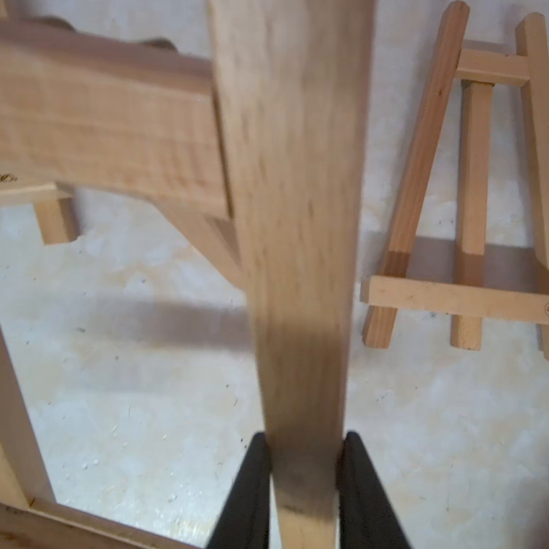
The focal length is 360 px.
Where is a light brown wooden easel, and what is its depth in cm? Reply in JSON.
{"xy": [484, 70], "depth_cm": 29.5}
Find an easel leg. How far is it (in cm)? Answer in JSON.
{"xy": [378, 329], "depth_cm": 27.9}
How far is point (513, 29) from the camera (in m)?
0.335
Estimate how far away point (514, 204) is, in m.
0.315
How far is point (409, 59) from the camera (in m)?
0.324
